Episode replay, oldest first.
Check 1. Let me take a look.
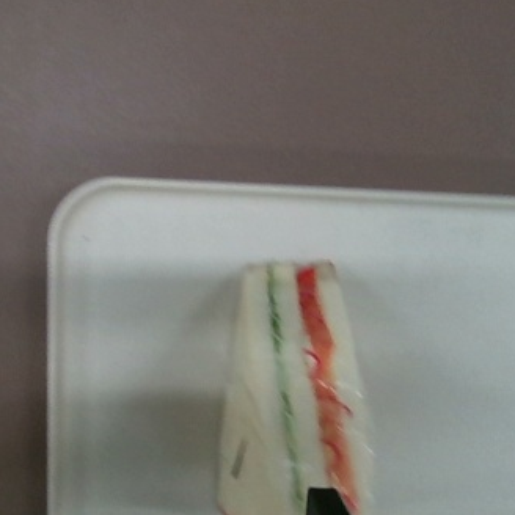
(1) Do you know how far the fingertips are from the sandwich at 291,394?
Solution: 133 mm
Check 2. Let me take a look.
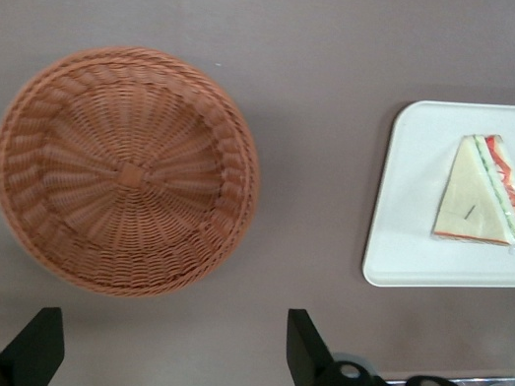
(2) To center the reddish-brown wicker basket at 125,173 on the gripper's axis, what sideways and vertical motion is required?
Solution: 85 mm to the left, 25 mm up
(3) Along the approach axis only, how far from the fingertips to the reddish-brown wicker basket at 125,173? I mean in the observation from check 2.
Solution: 311 mm
